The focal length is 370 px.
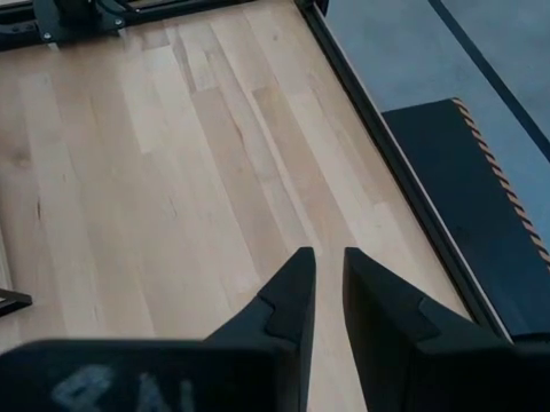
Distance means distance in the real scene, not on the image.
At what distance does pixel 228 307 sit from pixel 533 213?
1.57 meters

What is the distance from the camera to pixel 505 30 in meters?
1.94

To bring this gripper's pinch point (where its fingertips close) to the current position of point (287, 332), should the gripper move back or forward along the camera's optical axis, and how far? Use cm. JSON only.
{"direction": "back", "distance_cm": 4.9}

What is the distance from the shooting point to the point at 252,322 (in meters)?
0.06

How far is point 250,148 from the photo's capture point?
55.8cm

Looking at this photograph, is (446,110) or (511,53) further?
(511,53)

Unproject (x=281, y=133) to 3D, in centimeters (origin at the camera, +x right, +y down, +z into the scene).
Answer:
(1.0, -11.2, 57.1)

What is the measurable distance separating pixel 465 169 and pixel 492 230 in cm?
28.1

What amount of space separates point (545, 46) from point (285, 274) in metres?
2.50

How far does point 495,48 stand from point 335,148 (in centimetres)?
184.7

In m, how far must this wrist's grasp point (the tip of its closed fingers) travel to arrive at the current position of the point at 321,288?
0.39

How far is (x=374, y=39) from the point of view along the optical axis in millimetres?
1835

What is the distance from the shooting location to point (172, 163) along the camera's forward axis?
1.771ft

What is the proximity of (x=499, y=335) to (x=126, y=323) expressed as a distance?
468 mm

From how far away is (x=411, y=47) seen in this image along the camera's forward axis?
72.27 inches

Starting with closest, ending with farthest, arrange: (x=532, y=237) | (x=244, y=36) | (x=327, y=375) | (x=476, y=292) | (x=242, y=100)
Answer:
1. (x=327, y=375)
2. (x=476, y=292)
3. (x=242, y=100)
4. (x=244, y=36)
5. (x=532, y=237)

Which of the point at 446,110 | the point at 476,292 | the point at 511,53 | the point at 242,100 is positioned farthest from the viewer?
the point at 511,53

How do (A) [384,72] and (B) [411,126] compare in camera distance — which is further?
(A) [384,72]

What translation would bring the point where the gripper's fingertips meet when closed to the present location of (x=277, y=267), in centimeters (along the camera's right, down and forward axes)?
(-1.0, 6.3, 38.4)

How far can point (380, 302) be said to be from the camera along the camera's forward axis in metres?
0.07

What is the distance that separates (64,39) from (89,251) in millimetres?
348

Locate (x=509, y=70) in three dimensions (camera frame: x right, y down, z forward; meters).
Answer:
(1.197, -0.694, 1.830)

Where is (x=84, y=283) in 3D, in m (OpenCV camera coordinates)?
(-0.238, 0.096, 0.468)

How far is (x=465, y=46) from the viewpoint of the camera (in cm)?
186.9

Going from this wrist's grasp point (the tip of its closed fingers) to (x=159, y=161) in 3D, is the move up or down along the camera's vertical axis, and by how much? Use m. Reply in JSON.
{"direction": "up", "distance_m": 0.081}

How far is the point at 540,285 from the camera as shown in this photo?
54.95 inches
